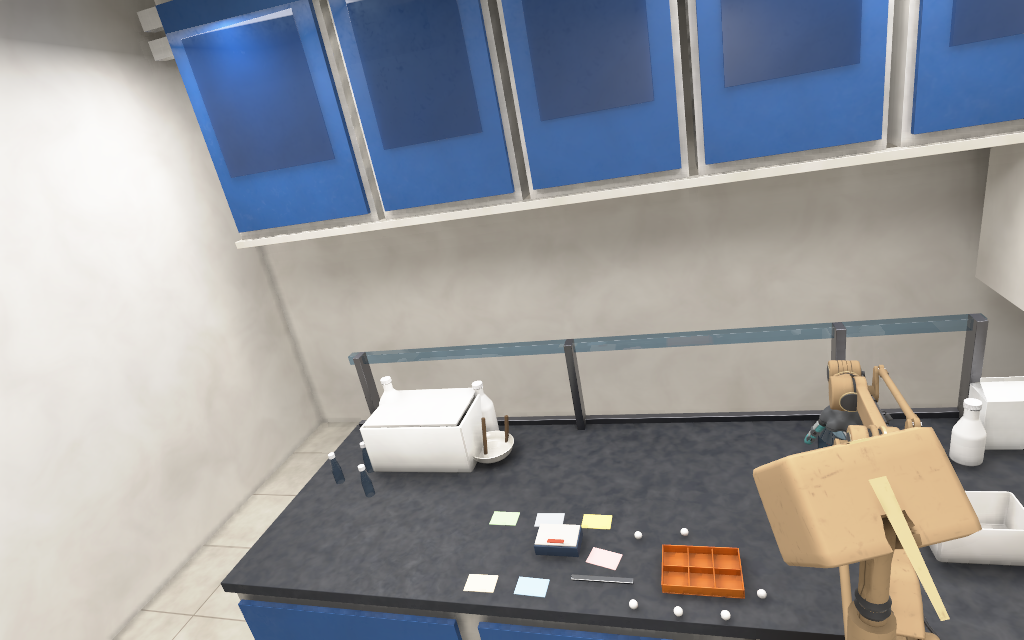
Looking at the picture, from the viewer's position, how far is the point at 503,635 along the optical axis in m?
1.555

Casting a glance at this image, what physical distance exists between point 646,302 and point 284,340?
259.3 centimetres

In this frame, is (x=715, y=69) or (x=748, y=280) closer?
(x=715, y=69)

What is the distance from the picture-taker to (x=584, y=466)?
2022 millimetres

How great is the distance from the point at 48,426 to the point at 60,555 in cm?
59.8

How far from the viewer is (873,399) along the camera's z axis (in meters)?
1.317

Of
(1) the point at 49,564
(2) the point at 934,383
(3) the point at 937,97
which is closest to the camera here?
(3) the point at 937,97

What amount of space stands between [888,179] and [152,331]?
13.043ft

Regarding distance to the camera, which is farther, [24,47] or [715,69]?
[24,47]

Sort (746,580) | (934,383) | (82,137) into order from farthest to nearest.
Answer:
(934,383) > (82,137) > (746,580)

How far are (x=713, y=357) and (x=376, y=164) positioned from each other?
2253 millimetres

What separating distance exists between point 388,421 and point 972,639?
5.761 ft

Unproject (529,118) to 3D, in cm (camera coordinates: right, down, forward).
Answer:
(8.0, -91.6, 258.5)

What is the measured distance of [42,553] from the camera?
2.551 metres

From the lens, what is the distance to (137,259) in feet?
10.155

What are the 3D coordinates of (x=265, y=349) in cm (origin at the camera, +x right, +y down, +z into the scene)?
(-172.1, 20.6, 397.2)

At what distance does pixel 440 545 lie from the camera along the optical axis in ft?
5.873

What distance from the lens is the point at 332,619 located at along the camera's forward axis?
67.76 inches

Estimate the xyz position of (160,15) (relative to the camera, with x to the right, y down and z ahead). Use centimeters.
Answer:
(-174.7, -151.3, 282.8)

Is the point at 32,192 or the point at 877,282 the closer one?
the point at 32,192

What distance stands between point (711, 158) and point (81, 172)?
3036 mm

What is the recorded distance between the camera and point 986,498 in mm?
1455

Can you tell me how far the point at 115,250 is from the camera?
117.31 inches
